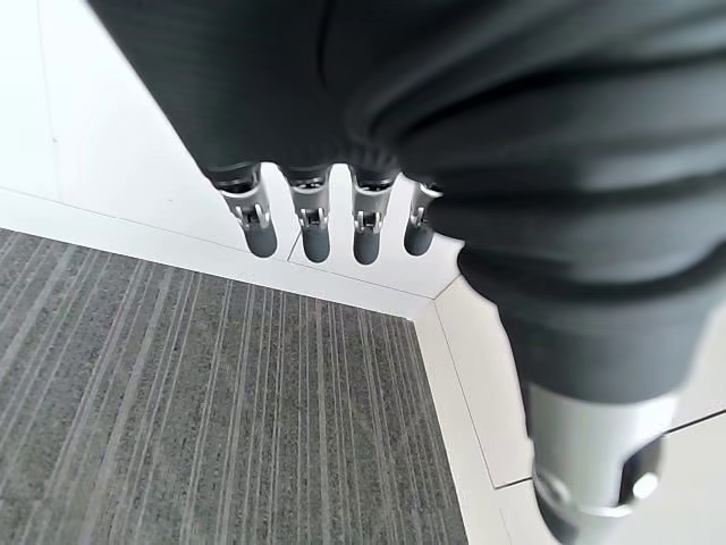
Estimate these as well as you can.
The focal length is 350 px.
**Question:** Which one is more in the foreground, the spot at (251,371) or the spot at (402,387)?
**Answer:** The spot at (251,371)

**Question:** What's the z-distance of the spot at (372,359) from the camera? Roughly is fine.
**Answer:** Roughly 0.78 m

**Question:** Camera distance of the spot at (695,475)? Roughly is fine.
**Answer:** Roughly 0.37 m

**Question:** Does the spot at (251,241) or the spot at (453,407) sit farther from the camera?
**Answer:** The spot at (453,407)

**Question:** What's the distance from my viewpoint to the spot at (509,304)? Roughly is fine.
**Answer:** Roughly 0.06 m

